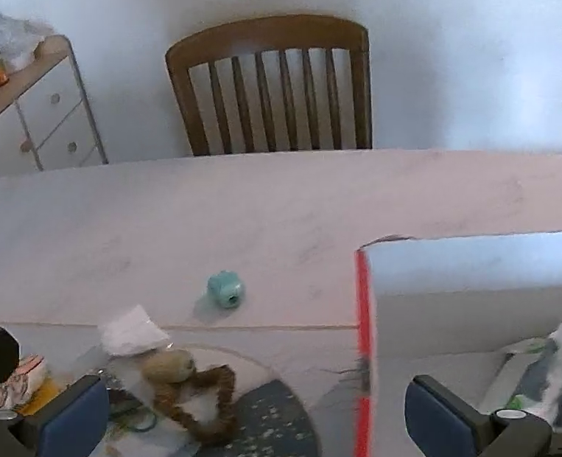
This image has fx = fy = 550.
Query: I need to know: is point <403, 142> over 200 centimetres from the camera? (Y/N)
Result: N
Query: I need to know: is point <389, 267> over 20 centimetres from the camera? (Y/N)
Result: Y
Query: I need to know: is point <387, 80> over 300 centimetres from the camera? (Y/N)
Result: N
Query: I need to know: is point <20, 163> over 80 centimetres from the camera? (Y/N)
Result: Y
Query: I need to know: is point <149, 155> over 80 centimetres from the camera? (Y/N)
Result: Y
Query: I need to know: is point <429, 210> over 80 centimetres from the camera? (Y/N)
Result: N
